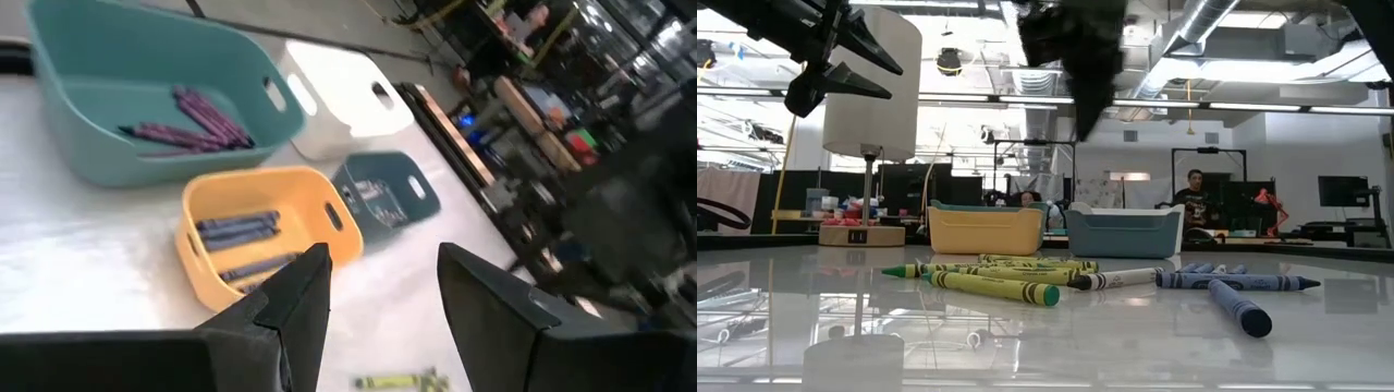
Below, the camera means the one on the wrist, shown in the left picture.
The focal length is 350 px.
tool tip to the teal bin seen at (65, 142) (inches) = 10
alignment offset from the tool axis to the yellow bin seen at (202, 267) (inches) = left 5, then down 3
axial distance tip to the slate bin seen at (414, 196) (inches) = 15
